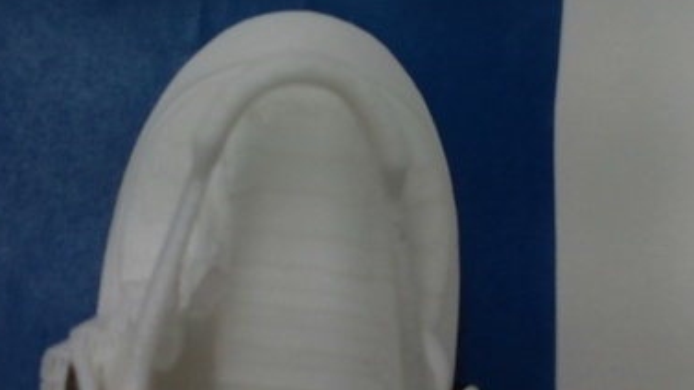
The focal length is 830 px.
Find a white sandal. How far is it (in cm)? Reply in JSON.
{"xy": [280, 271], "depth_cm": 12.0}
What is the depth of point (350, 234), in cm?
12.4
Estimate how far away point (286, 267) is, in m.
0.121
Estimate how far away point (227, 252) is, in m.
0.121
